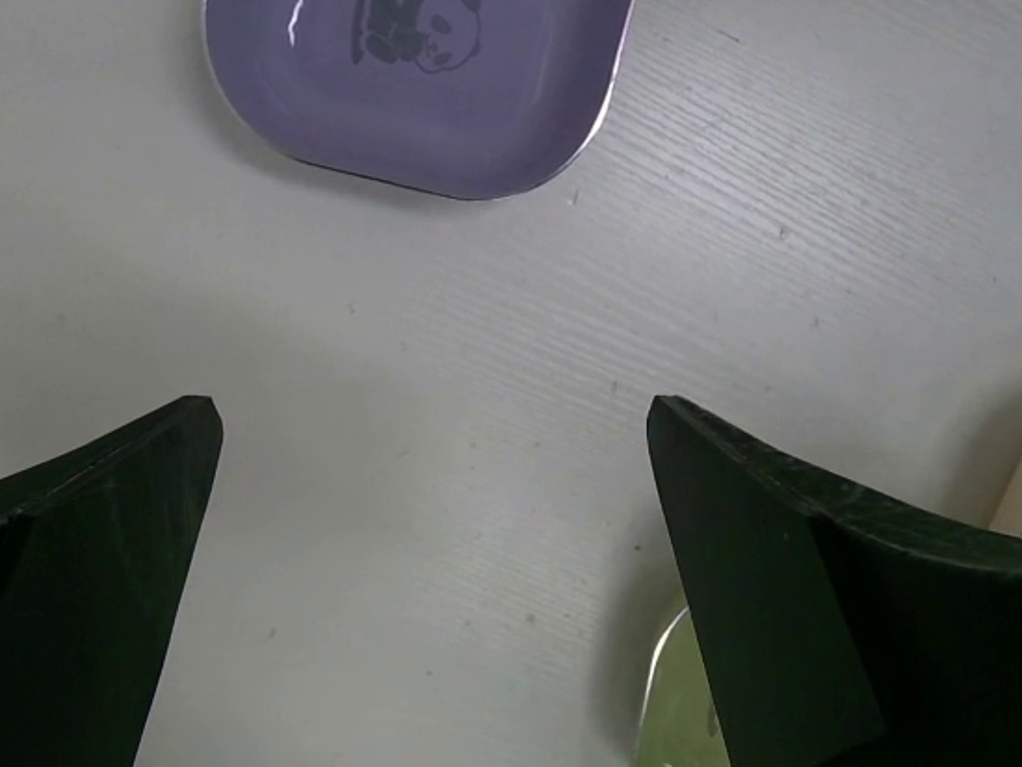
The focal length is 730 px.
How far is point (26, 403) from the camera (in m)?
0.294
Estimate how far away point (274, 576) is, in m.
0.310
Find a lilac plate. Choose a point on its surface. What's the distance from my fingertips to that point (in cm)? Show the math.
Where the fingertips would meet: at (429, 411), depth ≈ 14.9 cm
Lilac plate: at (413, 32), depth ≈ 27.8 cm
Ahead = object depth - fingertip depth = 27.8 - 14.9 = 12.9 cm
Right of the fingertips ≈ -1.1 cm
Down from the fingertips ≈ -13.1 cm
Total distance = √(ahead² + right² + down²) = √(12.9² + (-1.1)² + (-13.1)²) = 18.4 cm
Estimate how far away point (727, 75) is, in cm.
28.7
